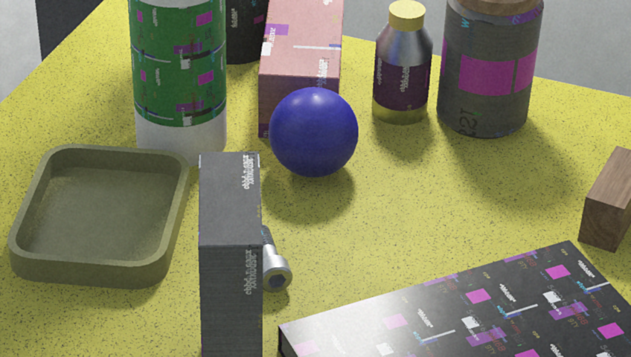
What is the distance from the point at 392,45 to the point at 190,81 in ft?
0.584

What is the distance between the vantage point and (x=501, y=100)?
1119mm

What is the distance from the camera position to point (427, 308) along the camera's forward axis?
37.08 inches

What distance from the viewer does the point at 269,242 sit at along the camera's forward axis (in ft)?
3.290

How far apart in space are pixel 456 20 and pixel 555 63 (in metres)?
0.550

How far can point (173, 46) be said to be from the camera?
103.5 centimetres

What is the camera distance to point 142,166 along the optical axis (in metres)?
1.090

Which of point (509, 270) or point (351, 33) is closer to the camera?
point (509, 270)

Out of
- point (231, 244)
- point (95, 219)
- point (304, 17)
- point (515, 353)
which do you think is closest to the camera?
point (231, 244)

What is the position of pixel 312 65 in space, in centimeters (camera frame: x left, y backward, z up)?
(0.3, -111.4, 9.4)

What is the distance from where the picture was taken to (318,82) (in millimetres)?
1104

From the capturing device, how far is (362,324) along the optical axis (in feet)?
3.040

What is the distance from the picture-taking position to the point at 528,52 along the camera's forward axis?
1103 millimetres

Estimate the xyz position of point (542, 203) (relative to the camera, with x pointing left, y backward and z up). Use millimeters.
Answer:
(-182, -1080, -20)

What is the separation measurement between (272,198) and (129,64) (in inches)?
9.28

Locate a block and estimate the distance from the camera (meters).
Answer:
(609, 204), 1.011 meters

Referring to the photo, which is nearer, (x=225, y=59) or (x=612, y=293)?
(x=612, y=293)

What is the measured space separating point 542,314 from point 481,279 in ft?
0.175

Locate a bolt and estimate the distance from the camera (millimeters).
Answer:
(274, 265), 972 millimeters
